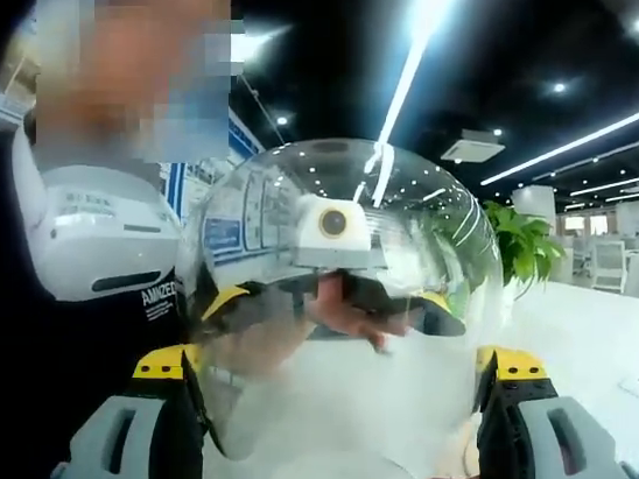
How far off is point (463, 101) from whoever took this picture? A rough figure will do. 241 centimetres
Work out how far point (461, 117) is from the camera's viewpoint. A rough figure will do. 274 centimetres
Give me the range from the camera to point (426, 76). A rough figure will do. 216 centimetres
Camera-to-point (252, 265) range? A rough figure will do. 9 centimetres
What distance is point (269, 389) from the camera at? A rough figure will do. 7 centimetres
Compute the depth of point (142, 229) in camera coordinates. A rough figure will do. 19 centimetres
What's the camera depth reading for point (196, 366)? A rough figure will do. 9 centimetres
